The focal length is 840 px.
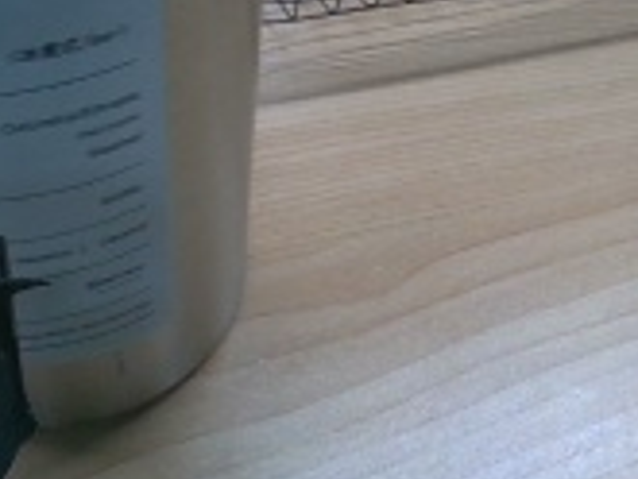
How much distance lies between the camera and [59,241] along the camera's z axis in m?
0.126

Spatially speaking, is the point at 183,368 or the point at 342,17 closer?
the point at 183,368

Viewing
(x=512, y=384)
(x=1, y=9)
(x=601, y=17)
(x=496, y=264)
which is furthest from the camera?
(x=601, y=17)

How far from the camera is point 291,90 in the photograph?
247 millimetres

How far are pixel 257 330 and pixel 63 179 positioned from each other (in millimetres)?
86

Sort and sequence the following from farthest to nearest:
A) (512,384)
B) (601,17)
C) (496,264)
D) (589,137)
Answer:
(601,17) → (589,137) → (496,264) → (512,384)

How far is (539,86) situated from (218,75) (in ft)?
0.516

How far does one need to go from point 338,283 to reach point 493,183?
57mm

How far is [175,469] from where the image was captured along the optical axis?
6.73 inches

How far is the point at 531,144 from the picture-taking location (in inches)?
9.57

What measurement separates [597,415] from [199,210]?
0.346 ft

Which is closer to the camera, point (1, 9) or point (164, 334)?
point (1, 9)

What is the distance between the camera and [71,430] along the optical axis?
17.3cm

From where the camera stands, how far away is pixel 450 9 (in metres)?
0.279

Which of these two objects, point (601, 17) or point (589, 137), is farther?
point (601, 17)

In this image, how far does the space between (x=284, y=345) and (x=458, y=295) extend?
0.150ft

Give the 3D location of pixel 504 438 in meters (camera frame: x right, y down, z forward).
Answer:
(0.041, 0.044, 0.184)

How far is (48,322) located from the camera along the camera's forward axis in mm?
140

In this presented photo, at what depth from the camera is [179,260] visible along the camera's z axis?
150mm

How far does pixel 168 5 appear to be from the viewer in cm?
10.8

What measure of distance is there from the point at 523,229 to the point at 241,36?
11.8 cm

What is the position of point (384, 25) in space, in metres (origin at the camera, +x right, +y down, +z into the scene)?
(0.020, -0.067, 0.270)

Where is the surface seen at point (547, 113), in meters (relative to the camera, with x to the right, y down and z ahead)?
(0.067, -0.037, 0.251)
